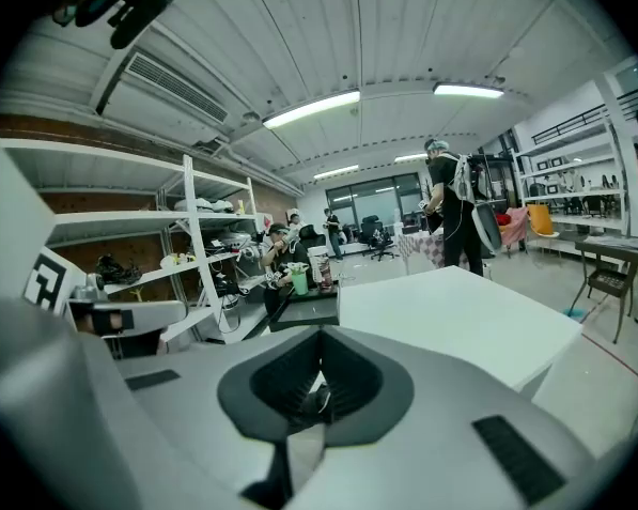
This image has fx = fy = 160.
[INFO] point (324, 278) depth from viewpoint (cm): 64.6
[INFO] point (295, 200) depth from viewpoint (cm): 539.9
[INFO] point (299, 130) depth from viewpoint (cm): 247.3
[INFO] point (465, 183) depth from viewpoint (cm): 96.3
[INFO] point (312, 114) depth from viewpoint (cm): 207.8
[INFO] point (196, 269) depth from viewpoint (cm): 174.3
